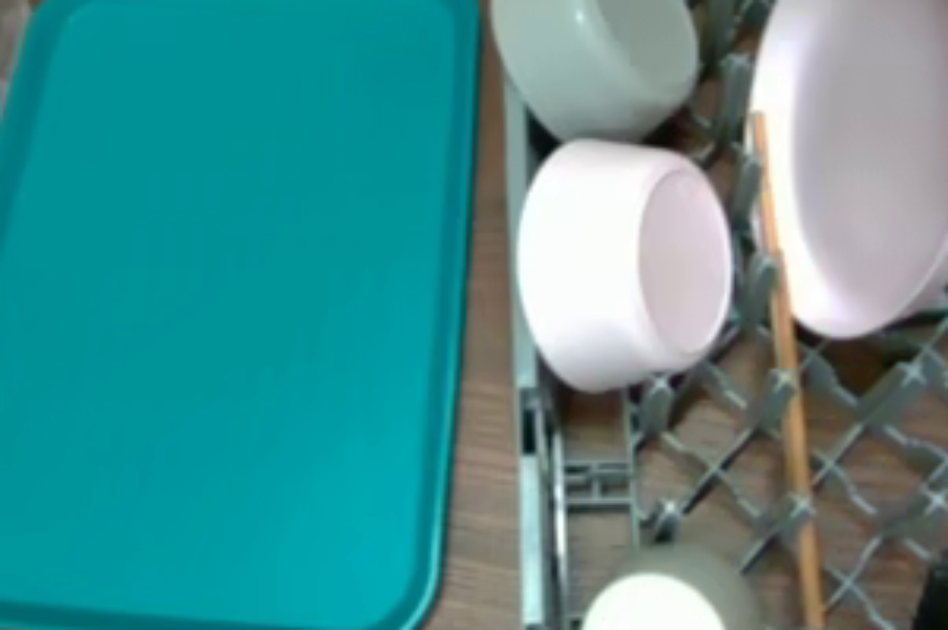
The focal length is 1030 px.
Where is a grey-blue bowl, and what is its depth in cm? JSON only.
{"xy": [593, 26], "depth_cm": 47.0}
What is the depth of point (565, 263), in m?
0.431
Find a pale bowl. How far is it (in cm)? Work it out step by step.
Location: (625, 263)
Endpoints: (625, 146), (625, 385)
Span in the image = 385 − 146 = 239 px
Actual span ≈ 10.4 cm
Distance from the camera = focal length × actual span / span in the image = 1030 × 10.4 / 239 = 44.8 cm
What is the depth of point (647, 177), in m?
0.434
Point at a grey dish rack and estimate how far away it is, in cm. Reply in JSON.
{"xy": [530, 612], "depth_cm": 39.9}
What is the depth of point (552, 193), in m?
0.441
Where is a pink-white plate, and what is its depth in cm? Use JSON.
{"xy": [877, 108], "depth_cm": 45.6}
